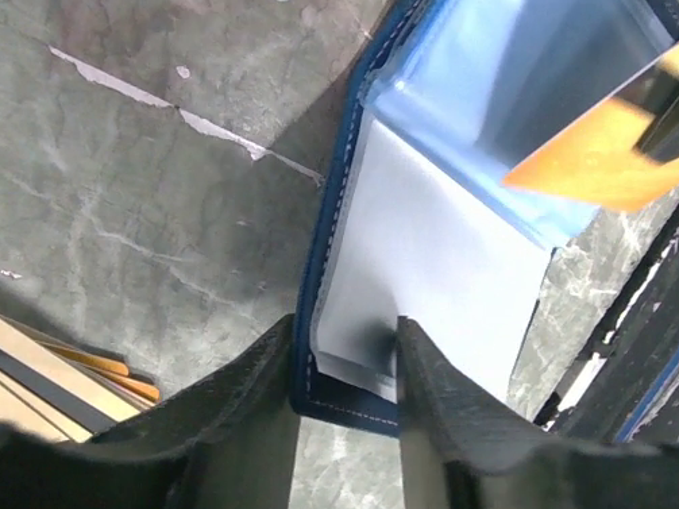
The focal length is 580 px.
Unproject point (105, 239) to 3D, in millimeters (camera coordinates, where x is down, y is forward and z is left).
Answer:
(-3, 139, 54)

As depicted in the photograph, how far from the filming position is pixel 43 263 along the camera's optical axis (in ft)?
0.44

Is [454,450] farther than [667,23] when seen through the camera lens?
No

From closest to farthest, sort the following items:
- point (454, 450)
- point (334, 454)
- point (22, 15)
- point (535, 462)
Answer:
point (535, 462) < point (454, 450) < point (22, 15) < point (334, 454)

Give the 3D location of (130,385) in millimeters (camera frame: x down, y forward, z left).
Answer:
(34, 154, 54)

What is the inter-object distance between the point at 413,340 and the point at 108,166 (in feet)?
0.25

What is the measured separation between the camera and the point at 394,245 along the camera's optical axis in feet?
0.52

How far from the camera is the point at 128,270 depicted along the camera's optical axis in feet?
0.47

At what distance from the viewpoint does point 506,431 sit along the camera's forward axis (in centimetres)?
7.6

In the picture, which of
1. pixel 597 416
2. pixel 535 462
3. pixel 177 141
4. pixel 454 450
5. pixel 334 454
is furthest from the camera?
pixel 597 416

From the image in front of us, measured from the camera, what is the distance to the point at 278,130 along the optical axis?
145 mm

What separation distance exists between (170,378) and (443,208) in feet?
0.29

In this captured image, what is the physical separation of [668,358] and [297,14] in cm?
24.4

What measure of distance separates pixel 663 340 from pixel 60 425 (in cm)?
25.2

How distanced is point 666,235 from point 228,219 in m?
0.19

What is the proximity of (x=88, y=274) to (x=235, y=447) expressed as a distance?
0.08m

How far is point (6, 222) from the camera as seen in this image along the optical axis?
0.421 ft

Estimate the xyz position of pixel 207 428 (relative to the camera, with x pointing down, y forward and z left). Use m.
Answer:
(0.023, 0.079, 0.018)

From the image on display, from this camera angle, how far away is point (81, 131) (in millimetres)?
127

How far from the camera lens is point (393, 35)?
14.3 cm

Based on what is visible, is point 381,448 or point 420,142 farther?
point 381,448

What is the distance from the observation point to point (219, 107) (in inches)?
5.38
